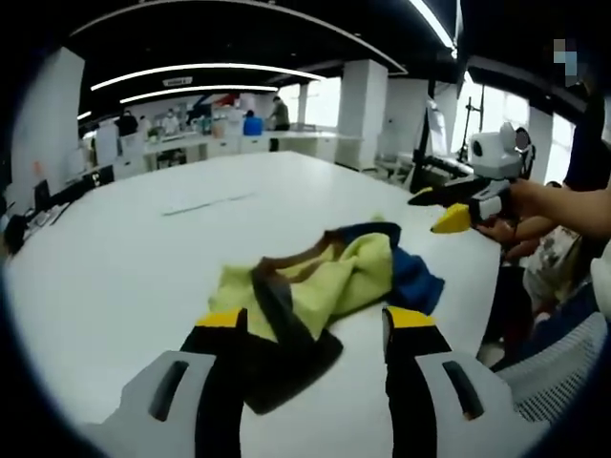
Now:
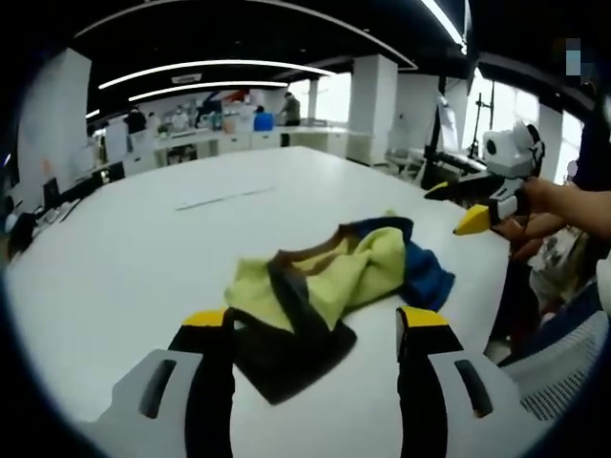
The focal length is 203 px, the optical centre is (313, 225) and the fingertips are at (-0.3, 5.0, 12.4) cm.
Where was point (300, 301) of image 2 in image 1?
[283, 310]
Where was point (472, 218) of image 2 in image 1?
[450, 217]
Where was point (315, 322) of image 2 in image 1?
[299, 332]
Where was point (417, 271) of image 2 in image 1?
[405, 277]
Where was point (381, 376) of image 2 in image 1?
[368, 385]
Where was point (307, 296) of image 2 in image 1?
[291, 304]
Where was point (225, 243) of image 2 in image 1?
[211, 249]
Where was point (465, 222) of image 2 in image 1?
[443, 220]
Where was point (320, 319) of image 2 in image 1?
[304, 328]
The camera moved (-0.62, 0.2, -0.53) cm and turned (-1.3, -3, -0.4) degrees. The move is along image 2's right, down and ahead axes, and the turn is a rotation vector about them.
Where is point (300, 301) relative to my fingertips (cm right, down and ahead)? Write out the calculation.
Same point in image 1: (283, 310)
Lens distortion: small
With the camera's turn undone = (283, 310) rotated by (1.3, 3, 0.4) degrees = (293, 304)
Disparity in x = 293 - 300 = -7 px, too small to triangulate
Depth: about 18.3 cm
Right of the camera: about -1.3 cm
Down from the camera: about 7.3 cm
Offset = (right, down, depth) - fingertips = (-1.3, 7.3, 18.3) - (-0.3, 5.0, 12.4) = (-1.0, 2.3, 5.9) cm
Would closing now pinch that exact spot? no
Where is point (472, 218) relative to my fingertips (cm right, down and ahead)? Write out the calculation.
Same point in image 1: (450, 217)
Lens distortion: too large to triangulate
Depth: about 13.5 cm
Right of the camera: about 13.6 cm
Down from the camera: about -0.5 cm
Offset = (right, down, depth) - fingertips = (13.6, -0.5, 13.5) - (-0.3, 5.0, 12.4) = (13.9, -5.5, 1.1) cm
Would closing now pinch that exact spot? no
